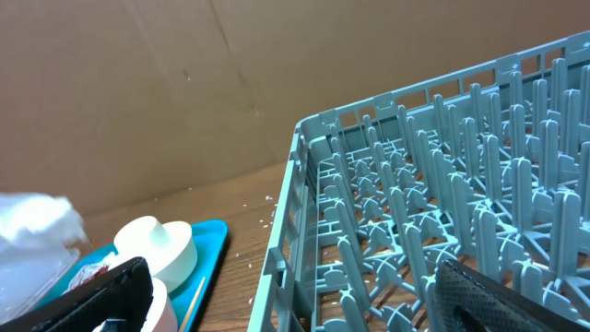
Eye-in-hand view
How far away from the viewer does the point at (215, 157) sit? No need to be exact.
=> 66 cm.
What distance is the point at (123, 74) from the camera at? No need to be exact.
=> 59 cm.
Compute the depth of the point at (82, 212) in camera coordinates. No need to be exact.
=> 78 cm.
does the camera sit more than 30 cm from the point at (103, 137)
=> Yes.
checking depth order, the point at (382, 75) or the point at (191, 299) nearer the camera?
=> The point at (191, 299).
